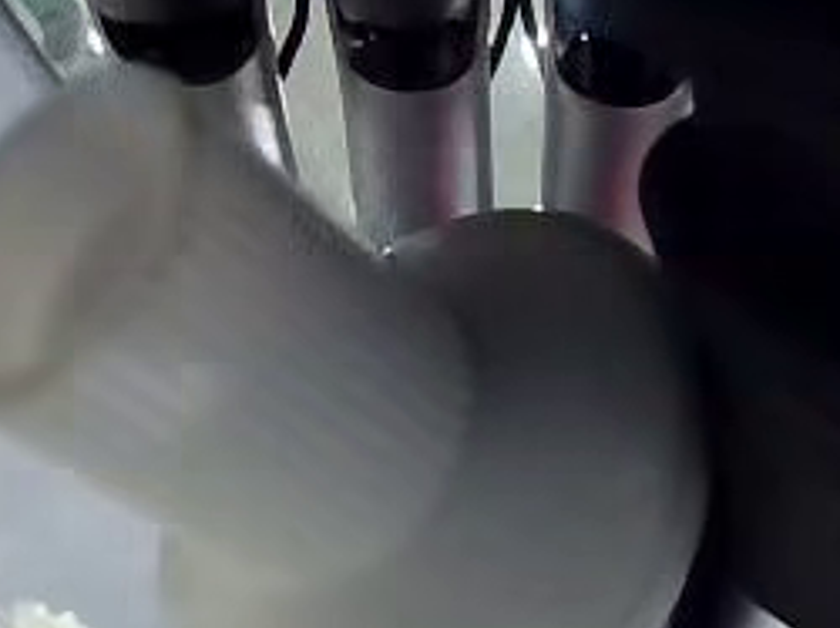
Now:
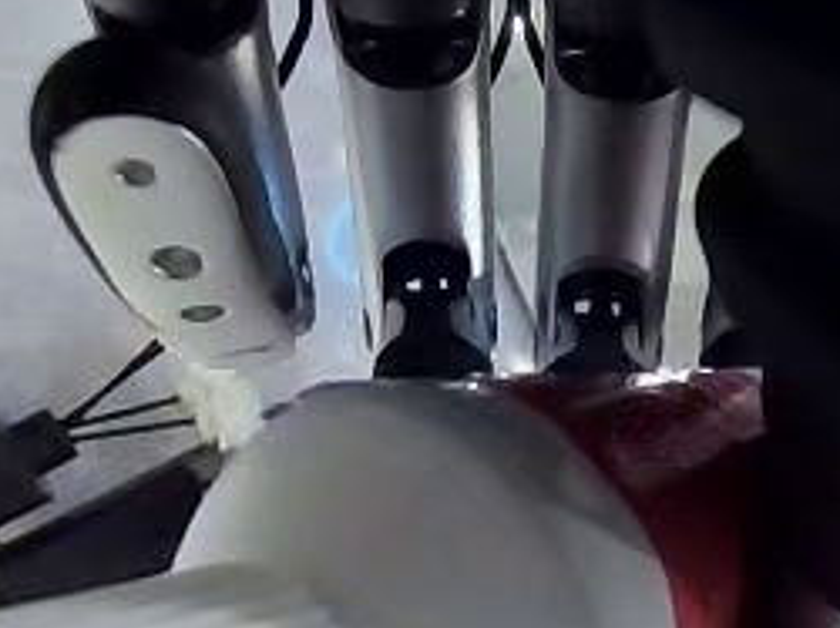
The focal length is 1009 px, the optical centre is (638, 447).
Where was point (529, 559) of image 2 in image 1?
moved
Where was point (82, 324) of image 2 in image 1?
out of view
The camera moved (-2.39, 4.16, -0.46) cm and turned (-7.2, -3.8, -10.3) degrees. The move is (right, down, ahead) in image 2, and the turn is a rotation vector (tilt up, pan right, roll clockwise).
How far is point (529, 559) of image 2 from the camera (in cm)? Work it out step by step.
Same point in image 1: it moved, so can't triangulate
Estimated depth ≈ 6.2 cm
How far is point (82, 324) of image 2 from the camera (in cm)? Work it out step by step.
Same point in image 1: out of view, so can't triangulate
Estimated depth ≈ 47.1 cm
